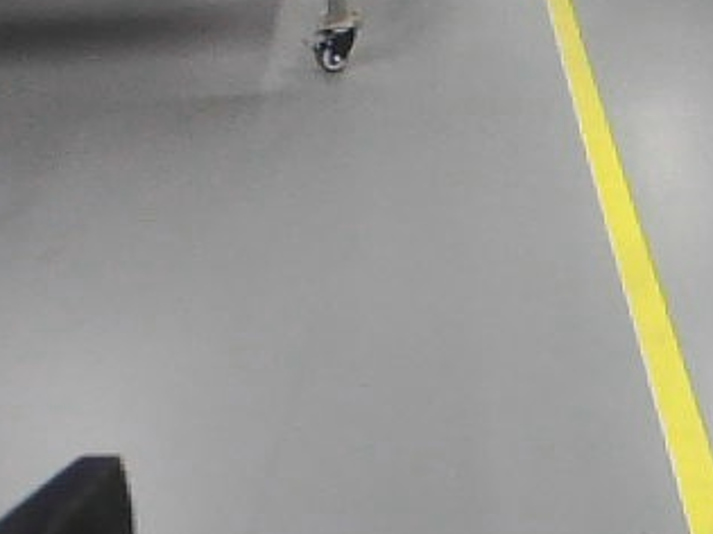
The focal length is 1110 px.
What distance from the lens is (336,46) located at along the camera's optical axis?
2321mm

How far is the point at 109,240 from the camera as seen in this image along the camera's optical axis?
1.960m

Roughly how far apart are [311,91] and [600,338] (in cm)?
95.1

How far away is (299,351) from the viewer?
166.4 centimetres

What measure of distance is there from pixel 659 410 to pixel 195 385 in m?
0.655

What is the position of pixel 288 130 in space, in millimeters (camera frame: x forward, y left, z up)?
(2189, 132, 267)

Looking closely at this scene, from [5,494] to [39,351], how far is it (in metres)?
0.280

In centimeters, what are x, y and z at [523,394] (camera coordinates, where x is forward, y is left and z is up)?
(153.0, -23.0, -17.7)

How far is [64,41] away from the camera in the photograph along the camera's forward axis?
2.620m

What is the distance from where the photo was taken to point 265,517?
1.425m

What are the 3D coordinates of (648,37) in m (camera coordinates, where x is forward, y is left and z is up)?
(2.304, -0.612, 0.484)

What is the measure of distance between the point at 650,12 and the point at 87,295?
4.431 feet

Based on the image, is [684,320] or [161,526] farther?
[684,320]

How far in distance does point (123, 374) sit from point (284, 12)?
121.8cm

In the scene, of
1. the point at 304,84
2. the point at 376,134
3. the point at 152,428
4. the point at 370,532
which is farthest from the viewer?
the point at 304,84

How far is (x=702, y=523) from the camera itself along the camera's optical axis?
4.325ft

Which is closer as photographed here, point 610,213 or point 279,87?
point 610,213

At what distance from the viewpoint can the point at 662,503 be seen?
134.9 cm

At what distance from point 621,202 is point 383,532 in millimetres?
764

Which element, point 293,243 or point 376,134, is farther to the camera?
point 376,134

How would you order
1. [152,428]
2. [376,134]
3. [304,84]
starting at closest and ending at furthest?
[152,428], [376,134], [304,84]

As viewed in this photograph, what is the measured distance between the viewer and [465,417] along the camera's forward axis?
151.0cm

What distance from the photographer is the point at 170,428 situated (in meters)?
1.574
